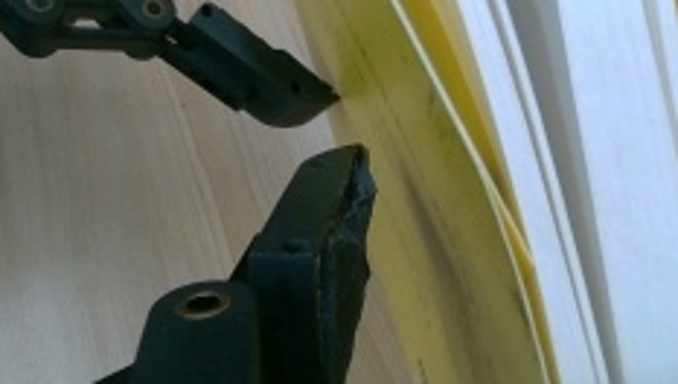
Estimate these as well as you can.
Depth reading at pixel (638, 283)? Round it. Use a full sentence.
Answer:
The estimated depth of pixel (638, 283) from the camera is 0.06 metres.
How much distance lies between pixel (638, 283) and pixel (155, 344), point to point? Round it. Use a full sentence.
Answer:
The vector from pixel (638, 283) to pixel (155, 344) has a length of 0.05 metres.
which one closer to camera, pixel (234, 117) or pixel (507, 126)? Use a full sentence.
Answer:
Of pixel (234, 117) and pixel (507, 126), the lower depth value goes to pixel (507, 126).
